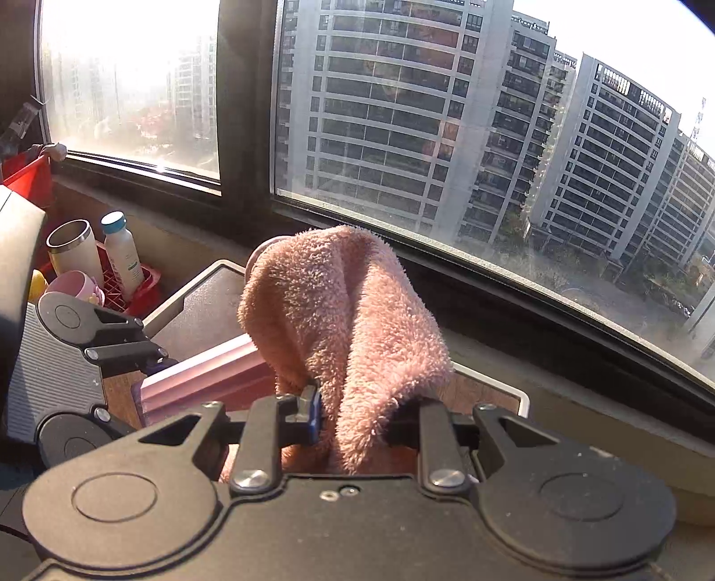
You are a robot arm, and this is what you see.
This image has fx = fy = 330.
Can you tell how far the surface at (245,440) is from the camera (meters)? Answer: Seen from the camera, the surface at (245,440) lies at a depth of 0.070 m.
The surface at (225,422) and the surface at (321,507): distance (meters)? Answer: The 3D distance between the surface at (225,422) and the surface at (321,507) comes to 0.045 m.
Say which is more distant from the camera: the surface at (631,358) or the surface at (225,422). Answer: Of the surface at (631,358) and the surface at (225,422), the one farther from the camera is the surface at (631,358).
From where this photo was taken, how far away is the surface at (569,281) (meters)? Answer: The camera sees the surface at (569,281) at a depth of 0.355 m.
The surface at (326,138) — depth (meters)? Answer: Relative to the camera, the surface at (326,138) sits at a depth of 0.378 m.
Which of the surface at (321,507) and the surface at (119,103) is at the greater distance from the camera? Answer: Of the pair the surface at (321,507) and the surface at (119,103), the one farther out is the surface at (119,103).
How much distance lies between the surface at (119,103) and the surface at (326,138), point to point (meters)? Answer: The distance separating the surface at (119,103) and the surface at (326,138) is roughly 0.516 m.
